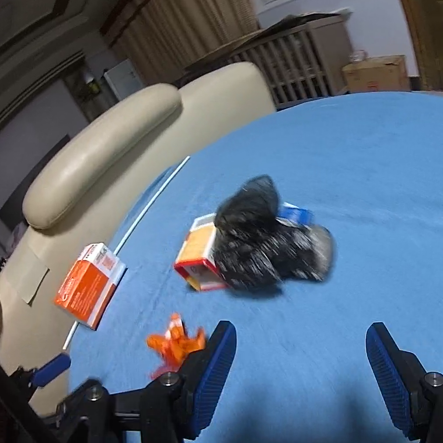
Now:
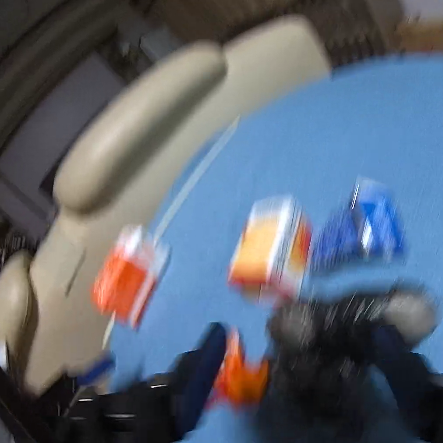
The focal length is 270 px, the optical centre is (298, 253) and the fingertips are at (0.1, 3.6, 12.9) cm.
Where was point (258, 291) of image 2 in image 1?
[199, 280]
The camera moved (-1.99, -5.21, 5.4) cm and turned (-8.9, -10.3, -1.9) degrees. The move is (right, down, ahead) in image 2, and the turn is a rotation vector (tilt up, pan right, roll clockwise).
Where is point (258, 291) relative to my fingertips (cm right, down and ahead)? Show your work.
In image 1: (199, 280)
Lens distortion: small
Corrected for the turn = (199, 280) rotated by (8.9, 10.3, 1.9) degrees = (251, 235)
Disparity in y = 235 - 291 = -56 px
Pixels from centre = 235 - 253 = -18 px
Depth = (focal length · move down - pixels from centre · move ahead) / disparity = (270 · (-5.21) - (-18) · 5.4) / (-56) = (-1406.7 - (-97.2)) / (-56) = -1309.5 / (-56) = 23.4 cm
Right of the camera = (x - centre x) · depth / focal length = (258 - 298) · 23.4 / 270 = -3.5 cm
Down from the camera = (y - centre y) · depth / focal length = (291 - 253) · 23.4 / 270 = 3.3 cm
Offset = (right, down, depth) - fingertips = (-3.5, 3.3, 23.4) - (0.1, 3.6, 12.9) = (-3.6, -0.3, 10.5) cm
Would closing now pinch that exact spot? no
